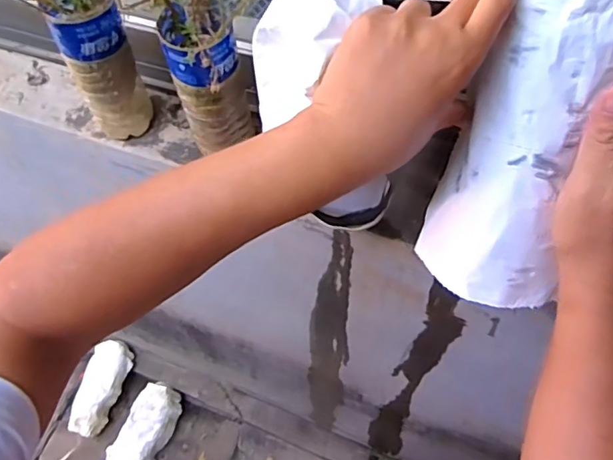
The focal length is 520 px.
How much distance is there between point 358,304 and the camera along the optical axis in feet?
2.180

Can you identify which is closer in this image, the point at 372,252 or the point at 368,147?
the point at 368,147

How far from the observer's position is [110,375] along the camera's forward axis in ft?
4.880

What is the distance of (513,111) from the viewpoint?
34.3cm

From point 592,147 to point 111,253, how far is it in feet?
0.941

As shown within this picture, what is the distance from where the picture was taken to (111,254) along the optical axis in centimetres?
28.6

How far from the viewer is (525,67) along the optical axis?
33.0cm

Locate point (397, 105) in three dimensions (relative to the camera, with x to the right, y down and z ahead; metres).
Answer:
(0.052, -0.071, 0.296)

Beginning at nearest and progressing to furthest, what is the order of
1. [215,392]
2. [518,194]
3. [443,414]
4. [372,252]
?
[518,194], [372,252], [443,414], [215,392]

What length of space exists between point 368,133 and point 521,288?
0.186 meters

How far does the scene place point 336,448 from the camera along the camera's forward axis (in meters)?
1.423

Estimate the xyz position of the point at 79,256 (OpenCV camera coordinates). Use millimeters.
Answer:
(-126, 14, 282)

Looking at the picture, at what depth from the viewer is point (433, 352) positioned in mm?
705

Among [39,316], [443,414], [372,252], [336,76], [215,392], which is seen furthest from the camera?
[215,392]

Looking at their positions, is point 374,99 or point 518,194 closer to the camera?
point 374,99

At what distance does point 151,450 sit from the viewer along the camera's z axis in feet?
4.685

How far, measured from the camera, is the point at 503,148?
35.4cm

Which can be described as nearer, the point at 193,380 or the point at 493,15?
the point at 493,15

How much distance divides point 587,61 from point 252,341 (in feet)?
2.587

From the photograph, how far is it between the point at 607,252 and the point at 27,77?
636mm

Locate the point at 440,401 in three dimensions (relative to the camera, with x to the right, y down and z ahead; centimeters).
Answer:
(24.7, 31.8, 97.9)

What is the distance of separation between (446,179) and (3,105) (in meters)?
0.533

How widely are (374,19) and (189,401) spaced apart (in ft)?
4.641
